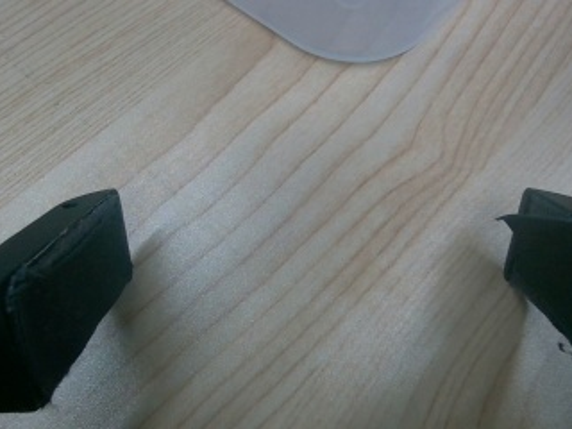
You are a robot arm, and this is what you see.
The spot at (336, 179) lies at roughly 0.107 metres from the camera.
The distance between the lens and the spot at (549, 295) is 0.075 metres.
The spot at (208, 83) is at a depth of 0.119 metres.
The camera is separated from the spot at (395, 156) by 0.109 metres.
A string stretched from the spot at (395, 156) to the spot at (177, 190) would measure 0.061 metres.
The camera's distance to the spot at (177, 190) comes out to 0.106 metres.
